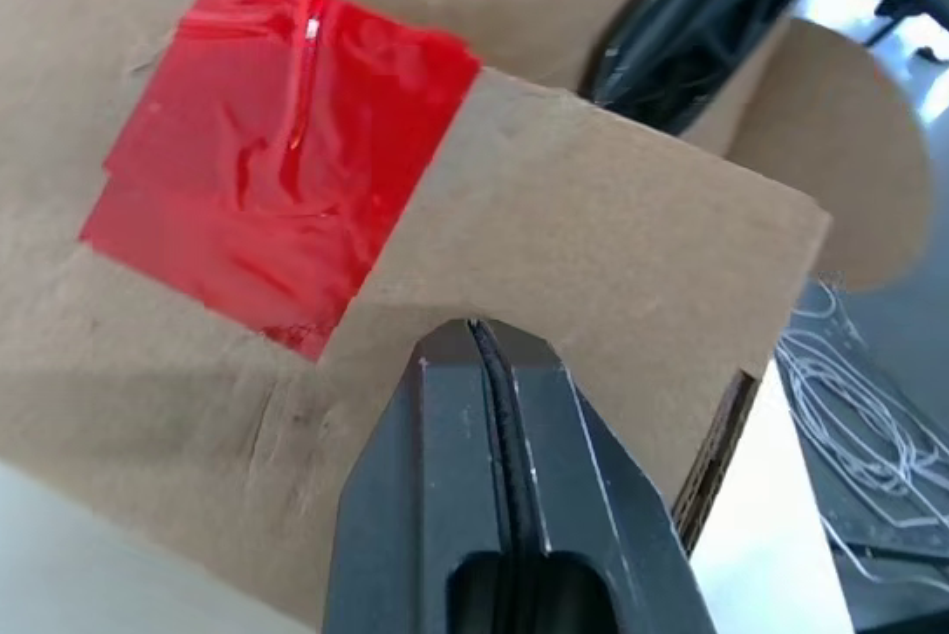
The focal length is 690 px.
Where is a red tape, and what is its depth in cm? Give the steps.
Pixel: (278, 142)
Endpoints: (195, 298), (350, 4)
Size in pixels = sqrt((350 - 195)^2 + (298 - 4)^2) = 332 px
Actual size: about 5.1 cm
Distance = focal length * actual size / size in pixels = 690 * 5.1 / 332 = 10.6 cm
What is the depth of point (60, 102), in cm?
10.9
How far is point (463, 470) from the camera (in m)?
0.064
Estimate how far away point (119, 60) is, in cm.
10.9
